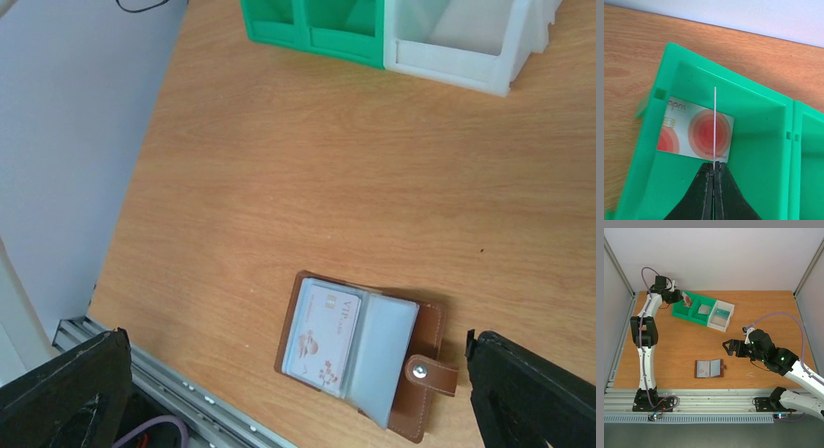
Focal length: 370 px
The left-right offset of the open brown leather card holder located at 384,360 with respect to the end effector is 6.8cm right.
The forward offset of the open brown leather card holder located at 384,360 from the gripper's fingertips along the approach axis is 14.2cm.
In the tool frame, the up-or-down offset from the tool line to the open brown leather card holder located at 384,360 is 15.2cm down.
